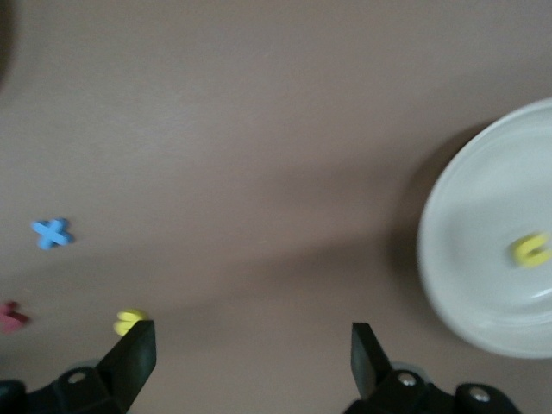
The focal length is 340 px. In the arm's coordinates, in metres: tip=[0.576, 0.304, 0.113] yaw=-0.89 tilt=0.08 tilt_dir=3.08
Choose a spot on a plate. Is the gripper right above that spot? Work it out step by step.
Plate: at (486, 224)
Where the gripper would land: (271, 254)
Gap right in the image ~ 0.173 m
Gap up in the image ~ 0.026 m
Image right, in the arm's axes = (cos(yaw), sin(yaw)) = (cos(-0.89), sin(-0.89)) = (0.629, -0.777)
Image up, in the arm's axes = (-sin(yaw), cos(yaw)) = (0.777, 0.629)
Move = gap right * image right + gap up * image up = 0.173 * (0.629, -0.777) + 0.026 * (0.777, 0.629) = (0.129, -0.118) m
New position = tip + move = (0.576, 0.304) + (0.129, -0.118) = (0.705, 0.186) m
Distance to move = sqrt(0.129**2 + (-0.118)**2) = 0.175 m
Lined up (within 0.02 m)? 0.175 >= 0.02, so no
